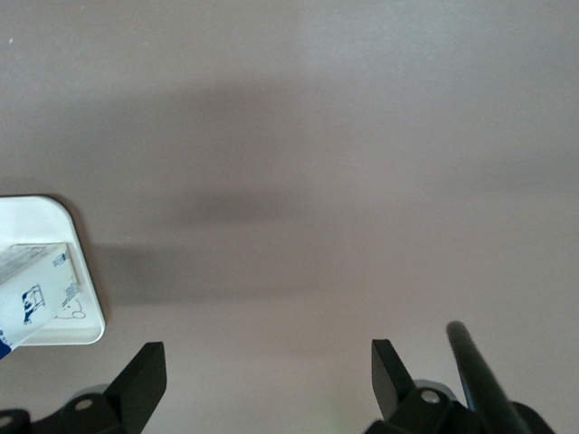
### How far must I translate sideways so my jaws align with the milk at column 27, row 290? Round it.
It's 11 inches left.

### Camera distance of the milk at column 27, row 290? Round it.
About 15 inches from the camera.

